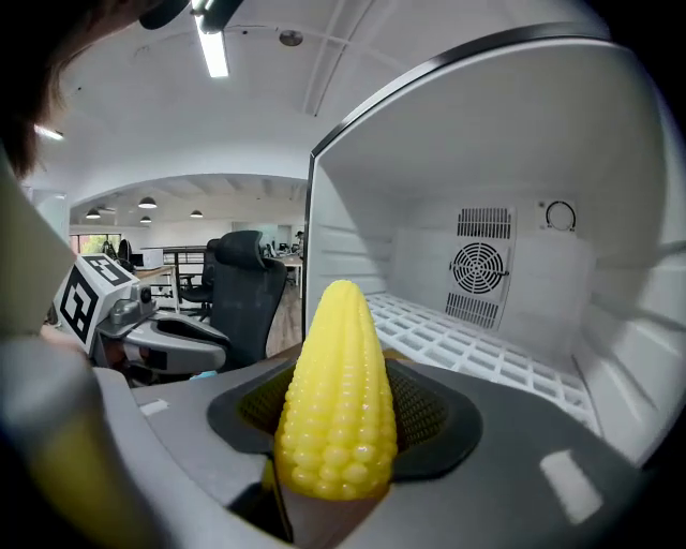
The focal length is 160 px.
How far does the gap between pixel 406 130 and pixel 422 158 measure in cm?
5.7

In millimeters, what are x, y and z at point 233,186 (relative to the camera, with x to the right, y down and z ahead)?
(-2934, -2413, 3501)

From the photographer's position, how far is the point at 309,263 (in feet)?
0.843

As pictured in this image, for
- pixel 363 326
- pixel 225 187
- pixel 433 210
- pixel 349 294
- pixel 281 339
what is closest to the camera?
pixel 363 326

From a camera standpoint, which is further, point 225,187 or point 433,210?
point 225,187

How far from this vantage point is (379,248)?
0.329 meters

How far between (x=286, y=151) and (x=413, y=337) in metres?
3.081

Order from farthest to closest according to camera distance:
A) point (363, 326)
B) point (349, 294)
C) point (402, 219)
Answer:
1. point (402, 219)
2. point (349, 294)
3. point (363, 326)

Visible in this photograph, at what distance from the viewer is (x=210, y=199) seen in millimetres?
3326

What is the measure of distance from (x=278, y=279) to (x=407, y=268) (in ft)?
1.687

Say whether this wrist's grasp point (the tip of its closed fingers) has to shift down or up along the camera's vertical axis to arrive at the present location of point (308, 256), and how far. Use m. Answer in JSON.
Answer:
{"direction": "up", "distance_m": 0.084}

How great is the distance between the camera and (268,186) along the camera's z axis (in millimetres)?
3953

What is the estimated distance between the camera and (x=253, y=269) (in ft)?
2.202

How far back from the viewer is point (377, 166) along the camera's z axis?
220 millimetres

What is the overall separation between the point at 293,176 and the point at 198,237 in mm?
3280

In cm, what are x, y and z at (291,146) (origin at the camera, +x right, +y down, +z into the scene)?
(-86.0, -214.8, 218.2)

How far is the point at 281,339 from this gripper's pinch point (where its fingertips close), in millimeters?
2014

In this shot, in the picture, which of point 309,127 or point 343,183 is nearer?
point 343,183

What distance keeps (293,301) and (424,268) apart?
2994 millimetres

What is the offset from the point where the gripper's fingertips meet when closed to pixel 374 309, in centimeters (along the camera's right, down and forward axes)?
(5.8, 0.1, 15.2)

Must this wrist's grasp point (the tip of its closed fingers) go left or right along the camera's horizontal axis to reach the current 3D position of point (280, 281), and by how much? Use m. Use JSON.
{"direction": "left", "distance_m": 0.253}

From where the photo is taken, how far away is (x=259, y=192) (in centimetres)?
391.0

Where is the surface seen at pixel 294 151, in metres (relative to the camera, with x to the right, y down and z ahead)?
(-0.807, -2.058, 2.225)

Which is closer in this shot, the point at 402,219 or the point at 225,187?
the point at 402,219

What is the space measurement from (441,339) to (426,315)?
0.078m

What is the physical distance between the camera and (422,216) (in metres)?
0.301

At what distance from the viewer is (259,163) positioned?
208.5 cm
